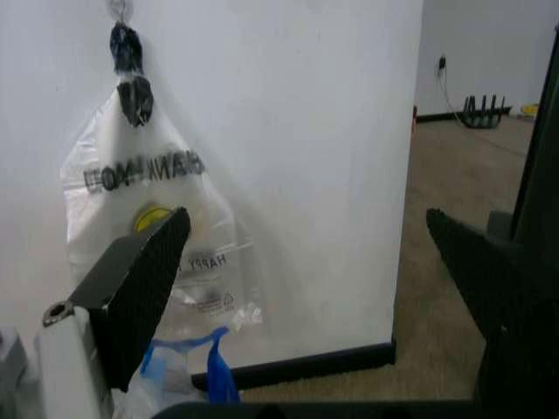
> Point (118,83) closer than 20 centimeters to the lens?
nope
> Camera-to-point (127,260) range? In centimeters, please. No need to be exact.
about 8 centimeters
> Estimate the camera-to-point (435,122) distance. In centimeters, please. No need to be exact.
about 254 centimeters
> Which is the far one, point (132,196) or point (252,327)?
point (252,327)
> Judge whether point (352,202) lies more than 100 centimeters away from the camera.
nope
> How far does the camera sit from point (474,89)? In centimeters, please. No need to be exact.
about 244 centimeters
